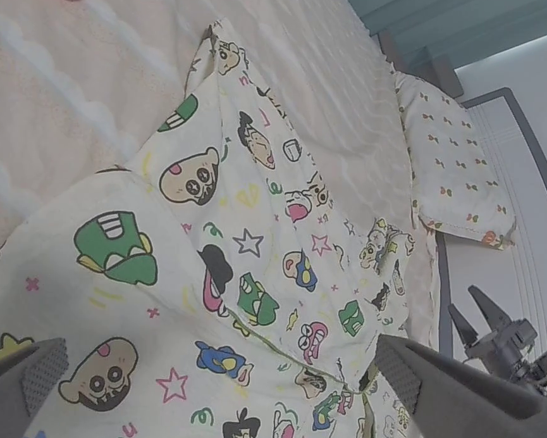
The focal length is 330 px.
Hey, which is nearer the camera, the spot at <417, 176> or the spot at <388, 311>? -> the spot at <388, 311>
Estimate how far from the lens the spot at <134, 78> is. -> ~215 mm
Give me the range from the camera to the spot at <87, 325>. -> ~157 mm
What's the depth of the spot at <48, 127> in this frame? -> ~161 mm
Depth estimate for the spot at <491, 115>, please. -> ~1226 mm
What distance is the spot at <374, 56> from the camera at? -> ~1034 mm
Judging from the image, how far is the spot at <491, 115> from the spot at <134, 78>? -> ~1474 mm
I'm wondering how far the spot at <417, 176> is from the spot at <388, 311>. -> ~552 mm
